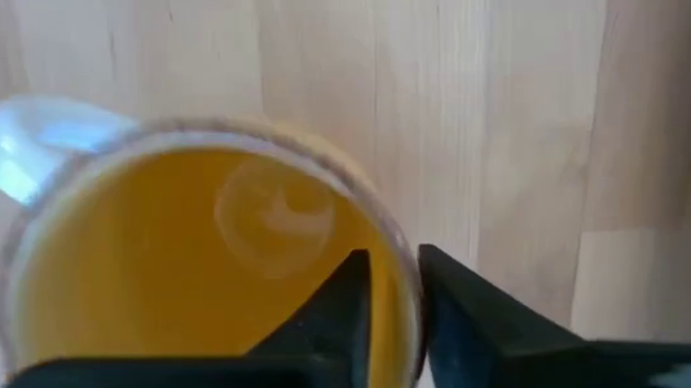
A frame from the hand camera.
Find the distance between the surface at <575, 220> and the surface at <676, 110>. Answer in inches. 2.4 in.
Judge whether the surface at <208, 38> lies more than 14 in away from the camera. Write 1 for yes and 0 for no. 0
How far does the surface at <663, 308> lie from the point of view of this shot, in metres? 0.198 m.
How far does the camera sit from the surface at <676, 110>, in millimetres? 178 mm.
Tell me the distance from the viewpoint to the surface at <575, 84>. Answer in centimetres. 17.6 cm.
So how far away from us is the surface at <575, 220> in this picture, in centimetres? 18.8 cm.
